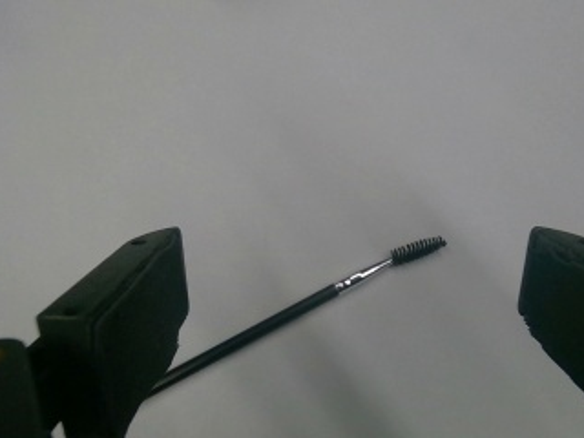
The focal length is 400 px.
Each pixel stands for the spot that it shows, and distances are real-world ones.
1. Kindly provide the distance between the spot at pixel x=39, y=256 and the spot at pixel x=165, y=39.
13.4 cm.
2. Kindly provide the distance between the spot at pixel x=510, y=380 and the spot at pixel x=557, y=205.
9.5 cm.
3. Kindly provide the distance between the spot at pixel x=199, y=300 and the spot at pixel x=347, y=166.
9.6 cm.
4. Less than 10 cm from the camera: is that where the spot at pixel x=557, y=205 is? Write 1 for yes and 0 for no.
0
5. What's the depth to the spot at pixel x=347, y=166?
20.2 cm.
